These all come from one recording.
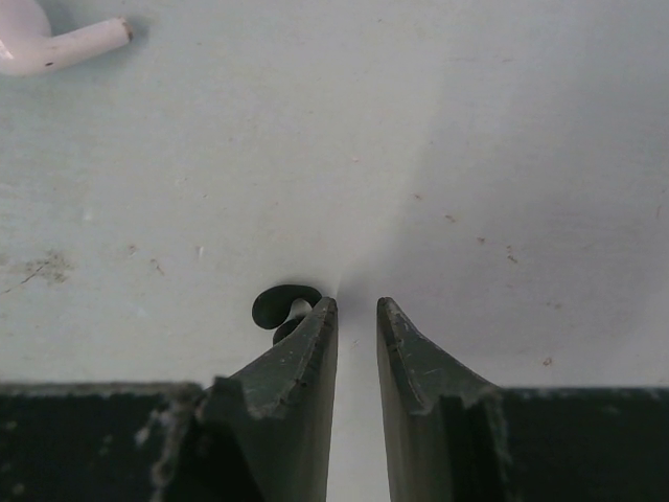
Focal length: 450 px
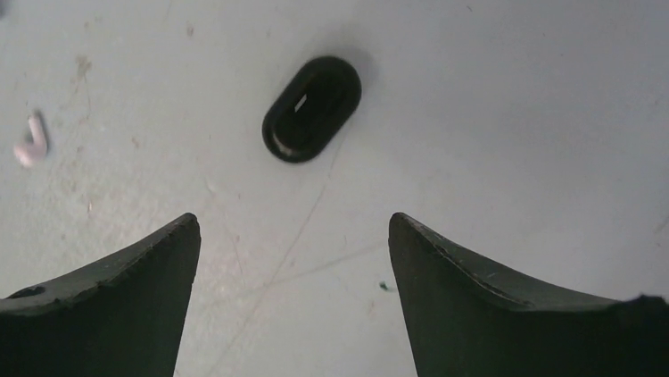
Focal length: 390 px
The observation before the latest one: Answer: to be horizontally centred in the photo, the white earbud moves right.
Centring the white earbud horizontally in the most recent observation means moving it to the right.
